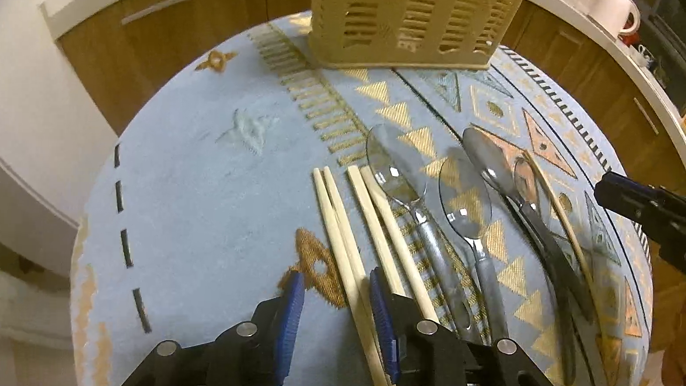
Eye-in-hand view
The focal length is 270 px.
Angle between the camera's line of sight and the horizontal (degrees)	62°
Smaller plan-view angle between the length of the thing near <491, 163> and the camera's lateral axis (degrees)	47°
